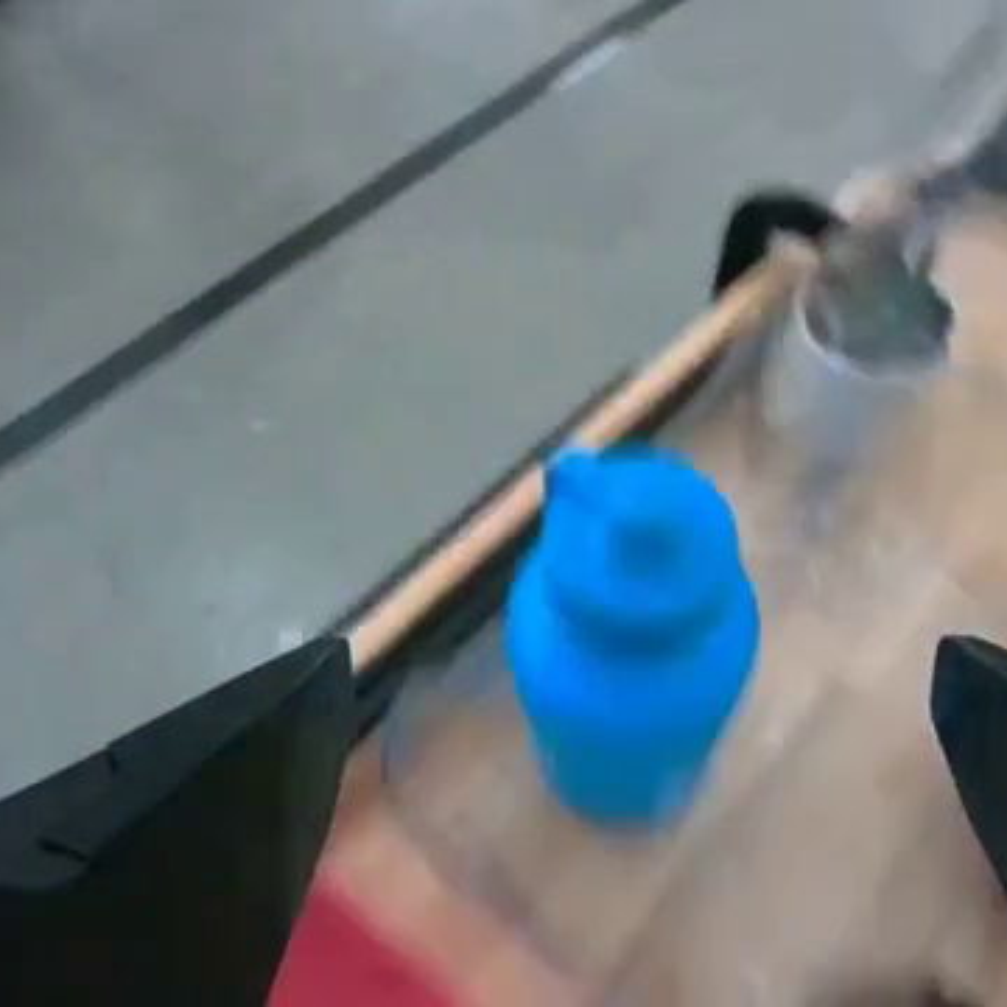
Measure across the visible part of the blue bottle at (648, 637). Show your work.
Physical size: about 6.9 cm
Edges: (507, 637), (756, 637)
Size in the image = 756 - 507 = 249 px
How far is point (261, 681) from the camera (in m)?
0.090
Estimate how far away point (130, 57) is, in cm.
205.2
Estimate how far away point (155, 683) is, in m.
1.305
